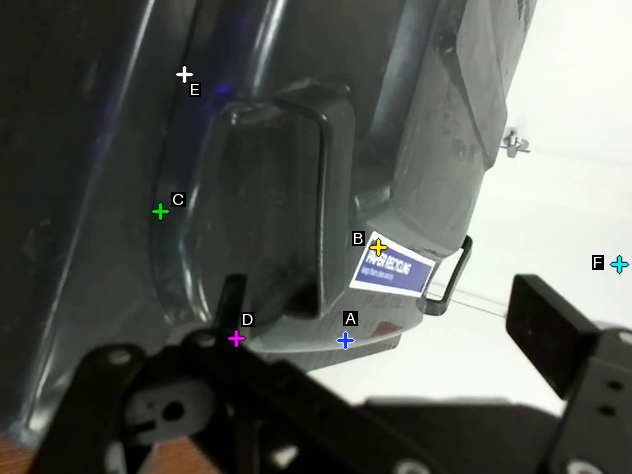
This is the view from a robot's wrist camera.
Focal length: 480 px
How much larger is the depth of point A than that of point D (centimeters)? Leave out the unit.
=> 18.3
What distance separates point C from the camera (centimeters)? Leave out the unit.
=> 18.1
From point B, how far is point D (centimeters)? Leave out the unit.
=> 17.7
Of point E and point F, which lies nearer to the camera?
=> point E
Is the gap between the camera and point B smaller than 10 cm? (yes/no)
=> No
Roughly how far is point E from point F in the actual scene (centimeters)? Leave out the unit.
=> 252.7
